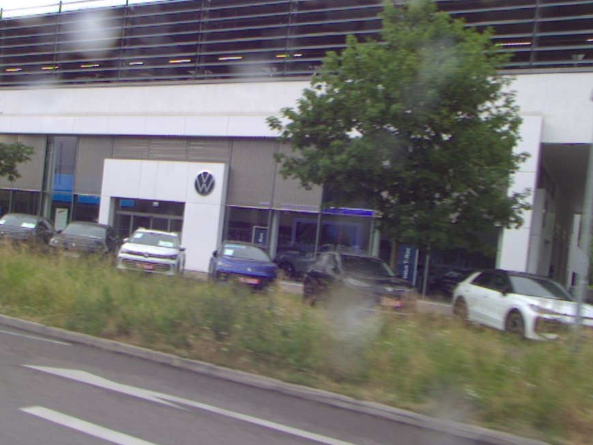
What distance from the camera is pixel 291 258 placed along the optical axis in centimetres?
3097

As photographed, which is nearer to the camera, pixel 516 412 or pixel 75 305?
pixel 516 412

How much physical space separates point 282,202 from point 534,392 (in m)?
22.1

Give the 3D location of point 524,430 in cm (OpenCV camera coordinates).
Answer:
(240, 213, 732)

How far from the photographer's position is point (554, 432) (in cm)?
723

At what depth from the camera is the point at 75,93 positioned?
35079mm

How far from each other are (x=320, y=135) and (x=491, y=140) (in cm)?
452

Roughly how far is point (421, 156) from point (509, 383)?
985cm

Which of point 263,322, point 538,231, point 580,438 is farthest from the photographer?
point 538,231

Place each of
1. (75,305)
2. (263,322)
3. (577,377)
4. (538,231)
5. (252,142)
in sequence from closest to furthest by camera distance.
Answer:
(577,377) → (263,322) → (75,305) → (538,231) → (252,142)

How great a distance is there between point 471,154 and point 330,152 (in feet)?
11.6

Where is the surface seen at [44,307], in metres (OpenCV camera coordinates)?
(-4.24, 1.37, 10.87)

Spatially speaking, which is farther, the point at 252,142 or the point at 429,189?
the point at 252,142

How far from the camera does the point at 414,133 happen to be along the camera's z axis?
16.7m

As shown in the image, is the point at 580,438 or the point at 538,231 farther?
the point at 538,231

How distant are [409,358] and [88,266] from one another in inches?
247

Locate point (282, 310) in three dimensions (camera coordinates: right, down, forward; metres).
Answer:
(-0.25, 1.36, 10.76)

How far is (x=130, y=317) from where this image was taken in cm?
1012

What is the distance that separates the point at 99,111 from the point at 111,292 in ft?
83.3

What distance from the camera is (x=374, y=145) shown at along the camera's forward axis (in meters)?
17.0

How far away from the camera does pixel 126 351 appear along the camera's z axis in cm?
922

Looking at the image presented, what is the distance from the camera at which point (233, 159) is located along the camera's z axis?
101 ft

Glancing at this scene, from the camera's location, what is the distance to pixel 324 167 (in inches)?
657
